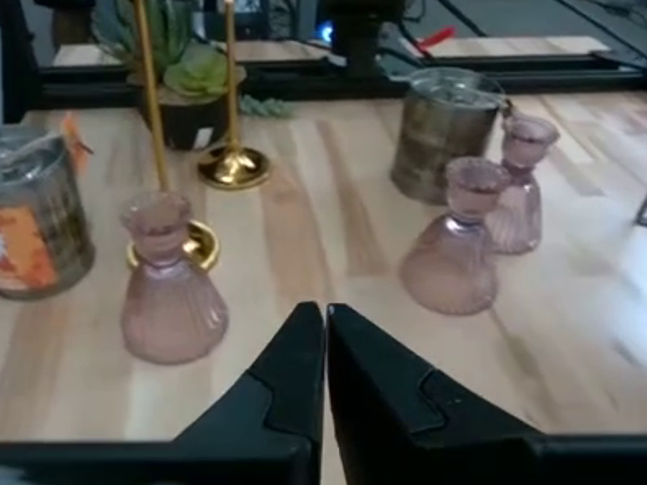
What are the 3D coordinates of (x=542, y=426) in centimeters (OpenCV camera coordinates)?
(12.0, 10.1, 30.1)

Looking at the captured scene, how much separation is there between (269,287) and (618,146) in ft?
1.33

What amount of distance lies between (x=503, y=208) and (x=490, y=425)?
36.5 cm

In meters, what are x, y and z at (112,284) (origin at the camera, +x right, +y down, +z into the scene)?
(-0.145, 0.029, 0.357)

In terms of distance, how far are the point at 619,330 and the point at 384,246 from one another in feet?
0.54

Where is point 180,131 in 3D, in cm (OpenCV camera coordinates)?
(-12.8, -9.9, 47.0)

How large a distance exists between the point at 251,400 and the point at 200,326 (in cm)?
25.5

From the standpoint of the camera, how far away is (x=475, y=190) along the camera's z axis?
326mm

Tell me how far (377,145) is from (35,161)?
1.038 ft

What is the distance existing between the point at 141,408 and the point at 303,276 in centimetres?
14.2

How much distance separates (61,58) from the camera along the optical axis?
619 mm

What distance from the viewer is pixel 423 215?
44.3cm

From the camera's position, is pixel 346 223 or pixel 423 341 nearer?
pixel 423 341

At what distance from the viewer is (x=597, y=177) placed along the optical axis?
50.7 cm

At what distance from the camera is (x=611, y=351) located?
34.7 centimetres

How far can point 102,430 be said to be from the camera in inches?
10.85

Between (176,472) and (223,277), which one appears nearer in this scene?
(176,472)

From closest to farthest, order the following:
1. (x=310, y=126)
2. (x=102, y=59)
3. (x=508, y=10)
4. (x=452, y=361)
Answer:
1. (x=452, y=361)
2. (x=310, y=126)
3. (x=102, y=59)
4. (x=508, y=10)

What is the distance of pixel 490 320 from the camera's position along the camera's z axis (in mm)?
360

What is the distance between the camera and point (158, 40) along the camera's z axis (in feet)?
1.49

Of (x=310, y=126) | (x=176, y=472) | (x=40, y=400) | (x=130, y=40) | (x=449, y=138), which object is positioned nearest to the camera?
(x=176, y=472)

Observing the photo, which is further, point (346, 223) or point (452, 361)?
point (346, 223)

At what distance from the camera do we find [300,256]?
1.294 feet
